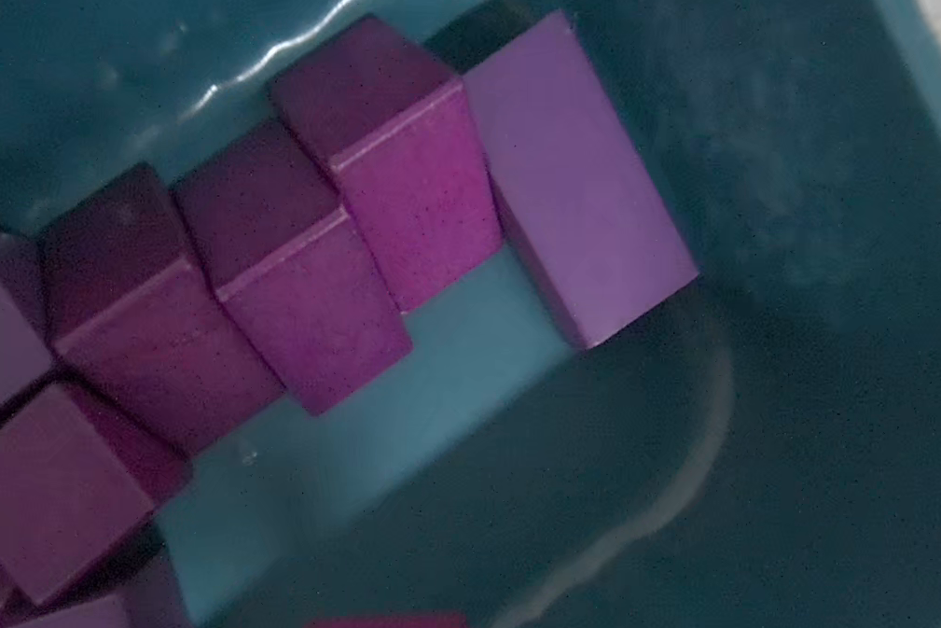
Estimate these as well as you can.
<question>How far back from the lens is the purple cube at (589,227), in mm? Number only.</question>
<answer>131</answer>
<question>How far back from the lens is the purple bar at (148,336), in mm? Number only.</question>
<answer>119</answer>
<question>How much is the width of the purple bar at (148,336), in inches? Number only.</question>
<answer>1.1</answer>
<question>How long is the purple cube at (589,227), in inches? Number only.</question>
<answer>2.3</answer>
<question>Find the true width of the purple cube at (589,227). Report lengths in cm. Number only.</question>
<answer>2.9</answer>
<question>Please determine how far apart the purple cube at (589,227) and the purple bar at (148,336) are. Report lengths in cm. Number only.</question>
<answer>9.1</answer>
